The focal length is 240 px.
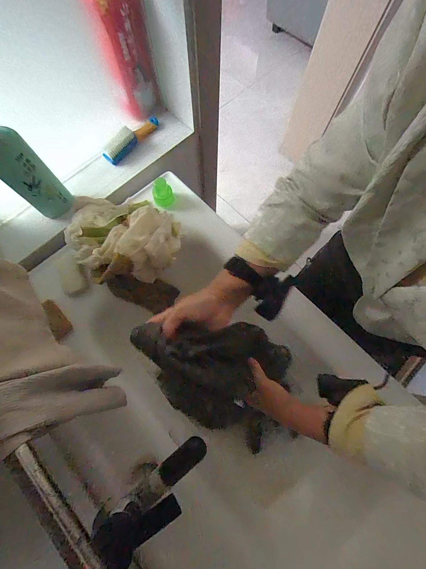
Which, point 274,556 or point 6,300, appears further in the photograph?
point 274,556

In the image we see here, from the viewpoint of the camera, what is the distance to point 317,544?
0.398 metres

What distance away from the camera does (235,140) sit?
1.540 m

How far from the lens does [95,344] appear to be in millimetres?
489

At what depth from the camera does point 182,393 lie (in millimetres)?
521

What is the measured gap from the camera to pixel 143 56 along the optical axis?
51.9 centimetres

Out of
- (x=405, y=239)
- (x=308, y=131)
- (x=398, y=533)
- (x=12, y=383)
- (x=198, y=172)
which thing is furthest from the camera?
(x=308, y=131)

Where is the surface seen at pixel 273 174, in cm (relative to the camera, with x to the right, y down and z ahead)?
(38.8, -70.7, 155.2)

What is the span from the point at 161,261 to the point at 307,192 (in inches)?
10.96

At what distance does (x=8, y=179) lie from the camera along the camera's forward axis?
41.3 centimetres

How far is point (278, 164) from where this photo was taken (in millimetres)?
1526

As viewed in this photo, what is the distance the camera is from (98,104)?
1.792ft

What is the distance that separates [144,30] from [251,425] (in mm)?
836

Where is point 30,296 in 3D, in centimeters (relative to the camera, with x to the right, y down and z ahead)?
(-26.9, 1.8, 35.6)

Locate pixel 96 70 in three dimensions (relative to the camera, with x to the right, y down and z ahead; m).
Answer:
(-0.223, -0.409, 0.463)

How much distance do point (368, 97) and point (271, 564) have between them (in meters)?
0.635

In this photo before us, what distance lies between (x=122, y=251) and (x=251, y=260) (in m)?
0.223

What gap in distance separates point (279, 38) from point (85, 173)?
6.541 feet

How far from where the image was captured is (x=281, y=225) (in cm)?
32.8

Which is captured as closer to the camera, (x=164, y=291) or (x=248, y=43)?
(x=164, y=291)

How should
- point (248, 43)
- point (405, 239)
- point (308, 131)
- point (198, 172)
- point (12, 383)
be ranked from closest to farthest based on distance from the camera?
point (12, 383) → point (405, 239) → point (198, 172) → point (308, 131) → point (248, 43)

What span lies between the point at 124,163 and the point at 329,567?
83.0 cm

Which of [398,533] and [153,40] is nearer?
[398,533]
